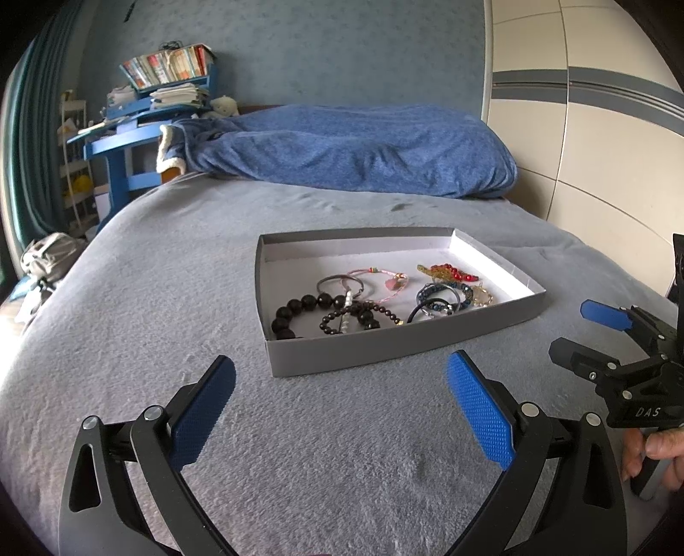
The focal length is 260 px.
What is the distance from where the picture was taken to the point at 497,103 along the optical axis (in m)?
1.373

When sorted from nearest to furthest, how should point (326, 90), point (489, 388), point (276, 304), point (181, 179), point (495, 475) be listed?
point (489, 388)
point (495, 475)
point (276, 304)
point (181, 179)
point (326, 90)

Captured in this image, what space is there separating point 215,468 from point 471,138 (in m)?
1.157

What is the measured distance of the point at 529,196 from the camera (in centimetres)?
130.1

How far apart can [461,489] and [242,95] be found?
5.987 feet

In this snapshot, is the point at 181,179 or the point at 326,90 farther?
the point at 326,90

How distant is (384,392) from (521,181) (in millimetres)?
1811

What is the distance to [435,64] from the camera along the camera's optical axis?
1279 millimetres

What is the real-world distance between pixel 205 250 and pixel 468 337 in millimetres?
346

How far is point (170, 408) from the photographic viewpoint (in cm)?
6.6

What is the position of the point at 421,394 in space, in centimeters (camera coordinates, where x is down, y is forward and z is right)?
(7.8, 16.7, 5.6)

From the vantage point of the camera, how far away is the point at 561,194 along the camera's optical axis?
1.045 m

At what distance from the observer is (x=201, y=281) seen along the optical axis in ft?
0.883

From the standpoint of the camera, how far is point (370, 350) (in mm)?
179

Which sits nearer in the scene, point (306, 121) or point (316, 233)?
point (316, 233)

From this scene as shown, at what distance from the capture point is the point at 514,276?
28.0cm

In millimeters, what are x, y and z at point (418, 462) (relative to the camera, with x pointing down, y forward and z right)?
(104, 122, 44)

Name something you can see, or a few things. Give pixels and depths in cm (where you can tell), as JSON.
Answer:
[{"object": "wardrobe", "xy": [599, 150]}, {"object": "grey bedspread", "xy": [150, 300], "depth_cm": 22.5}]
